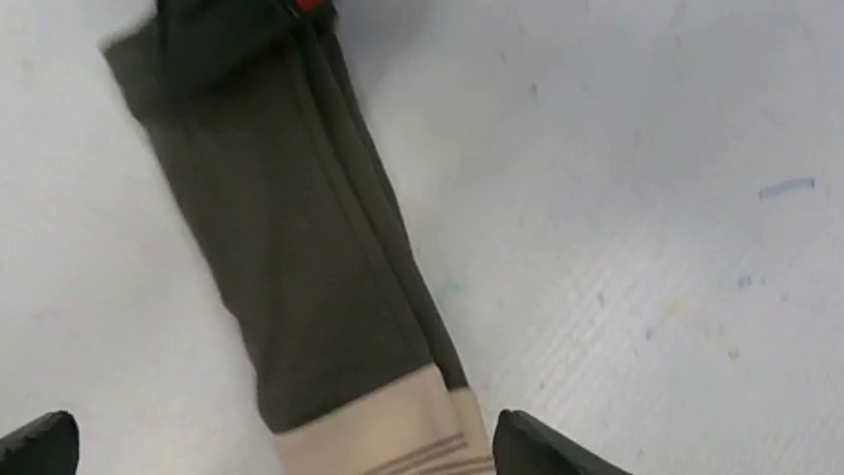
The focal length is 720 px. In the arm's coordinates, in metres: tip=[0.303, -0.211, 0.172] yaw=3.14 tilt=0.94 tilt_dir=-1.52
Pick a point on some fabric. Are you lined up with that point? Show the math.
Fabric: at (269, 161)
Spot straight below the gripper: (331, 398)
Error right in the image ≈ -0.027 m
Error up in the image ≈ 0.102 m
Image right, in the arm's axes = (cos(yaw), sin(yaw)) = (cos(3.14), sin(3.14)) = (-1.000, 0.002)
Image up, in the arm's axes = (-sin(yaw), cos(yaw)) = (-0.002, -1.000)
Move = error right × image right + error up × image up = -0.027 × (-1.000, 0.002) + 0.102 × (-0.002, -1.000) = (0.027, -0.102) m
Goal = tip + move = (0.303, -0.211) + (0.027, -0.102) = (0.330, -0.313) m
Distance to move = √(0.027² + (-0.102)²) = 0.106 m
Lined up (within 0.02 m)? 0.106 ≥ 0.02, so no
